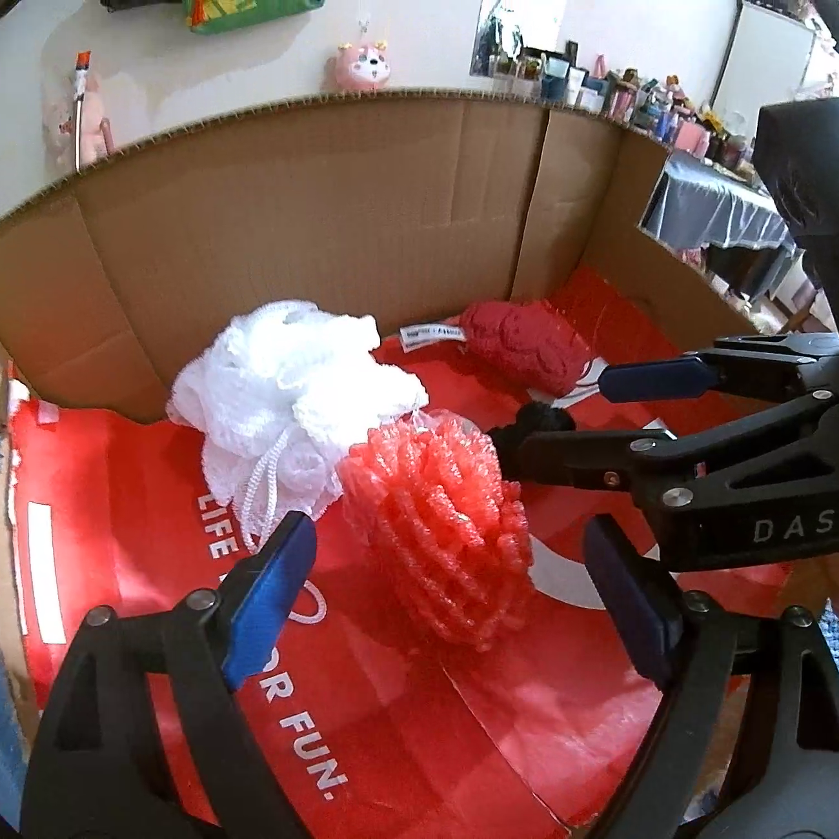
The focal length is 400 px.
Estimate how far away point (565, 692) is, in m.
0.125
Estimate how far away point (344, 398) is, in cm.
13.7
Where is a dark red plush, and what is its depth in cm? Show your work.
Location: (527, 342)
Edges: (475, 304), (582, 375)
Size in pixels = √((582 - 475)² + (375 - 304)²) = 128 px
Real size ≈ 7.1 cm
Distance = focal length × real size / size in pixels = 400 × 7.1 / 128 = 22.2 cm
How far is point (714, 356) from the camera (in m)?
0.141
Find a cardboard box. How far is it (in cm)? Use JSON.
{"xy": [402, 208], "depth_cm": 16.6}
